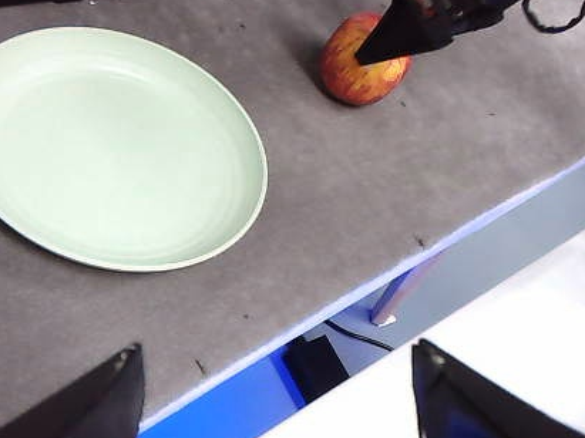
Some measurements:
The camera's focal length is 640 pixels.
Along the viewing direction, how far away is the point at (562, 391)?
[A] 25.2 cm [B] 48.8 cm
B
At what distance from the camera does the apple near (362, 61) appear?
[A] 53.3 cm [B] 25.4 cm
A
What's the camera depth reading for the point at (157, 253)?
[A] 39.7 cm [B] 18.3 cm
A
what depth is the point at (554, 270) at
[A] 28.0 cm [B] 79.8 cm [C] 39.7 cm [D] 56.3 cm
D
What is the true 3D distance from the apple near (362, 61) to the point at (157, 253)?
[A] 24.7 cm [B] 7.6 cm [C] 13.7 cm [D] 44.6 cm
A
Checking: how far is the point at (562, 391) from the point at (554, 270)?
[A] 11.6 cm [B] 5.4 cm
A
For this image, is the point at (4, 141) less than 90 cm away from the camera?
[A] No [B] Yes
B
